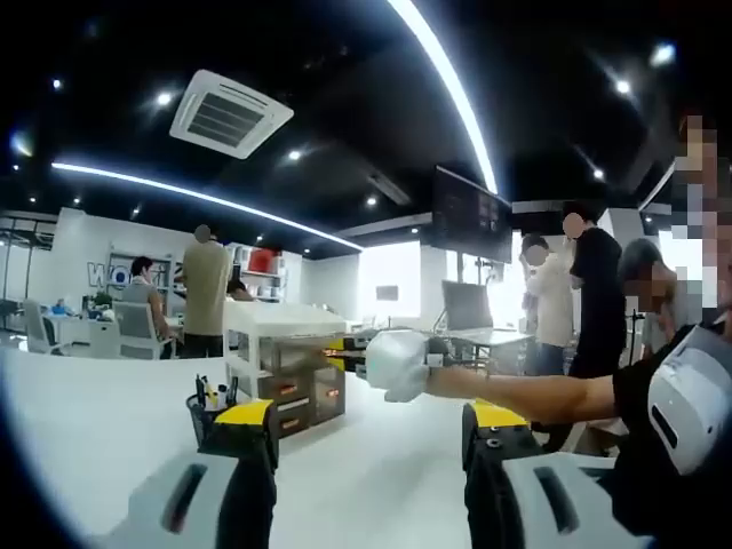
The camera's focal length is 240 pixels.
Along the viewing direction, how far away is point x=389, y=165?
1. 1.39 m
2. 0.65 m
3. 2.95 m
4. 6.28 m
3.

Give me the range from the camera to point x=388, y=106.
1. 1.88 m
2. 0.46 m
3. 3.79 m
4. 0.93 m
1.

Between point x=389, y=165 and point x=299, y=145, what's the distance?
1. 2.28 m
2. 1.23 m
2.

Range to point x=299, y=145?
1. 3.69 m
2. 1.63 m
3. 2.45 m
3.

